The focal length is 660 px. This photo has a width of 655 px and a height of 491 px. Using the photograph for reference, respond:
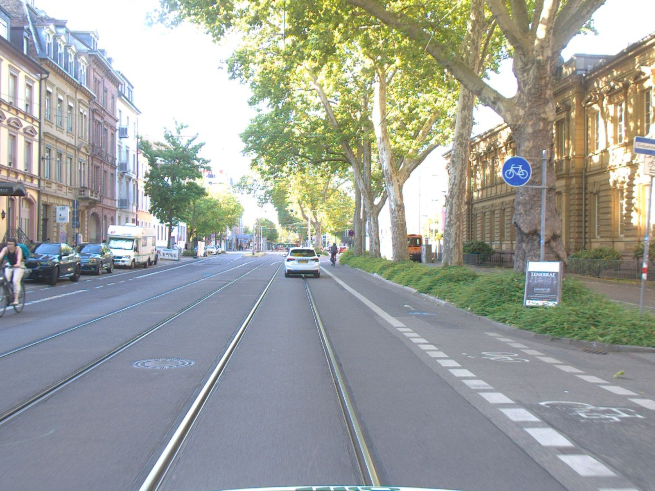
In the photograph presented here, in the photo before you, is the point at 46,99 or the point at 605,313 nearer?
the point at 605,313

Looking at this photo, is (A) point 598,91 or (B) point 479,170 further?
(B) point 479,170

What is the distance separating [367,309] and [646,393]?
937 cm

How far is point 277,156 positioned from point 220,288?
35553 mm

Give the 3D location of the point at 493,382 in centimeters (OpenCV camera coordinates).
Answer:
(189, 149, 759)

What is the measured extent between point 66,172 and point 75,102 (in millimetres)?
5460

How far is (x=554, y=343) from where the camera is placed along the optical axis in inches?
446

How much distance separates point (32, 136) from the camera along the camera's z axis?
41.4m

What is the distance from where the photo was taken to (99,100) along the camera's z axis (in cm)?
5701

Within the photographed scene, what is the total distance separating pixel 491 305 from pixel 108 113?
171 feet

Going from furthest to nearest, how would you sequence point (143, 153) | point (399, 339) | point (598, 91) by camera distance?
point (143, 153)
point (598, 91)
point (399, 339)

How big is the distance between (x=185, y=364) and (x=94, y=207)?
47.9 m

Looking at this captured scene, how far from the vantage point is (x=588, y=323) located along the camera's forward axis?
11394mm

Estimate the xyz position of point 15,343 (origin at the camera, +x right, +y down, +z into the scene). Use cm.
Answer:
(-482, 145, 1013)

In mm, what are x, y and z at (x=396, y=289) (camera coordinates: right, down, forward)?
(2630, 1569, 25123)

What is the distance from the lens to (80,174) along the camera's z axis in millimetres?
51844

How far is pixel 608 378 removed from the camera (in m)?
8.24

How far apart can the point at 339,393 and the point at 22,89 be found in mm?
39558

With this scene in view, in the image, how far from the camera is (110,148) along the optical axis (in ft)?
201

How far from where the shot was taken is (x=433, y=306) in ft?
59.1

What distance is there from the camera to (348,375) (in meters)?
8.00

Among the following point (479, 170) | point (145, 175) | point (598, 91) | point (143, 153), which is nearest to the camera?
point (598, 91)

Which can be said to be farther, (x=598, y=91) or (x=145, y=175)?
(x=145, y=175)
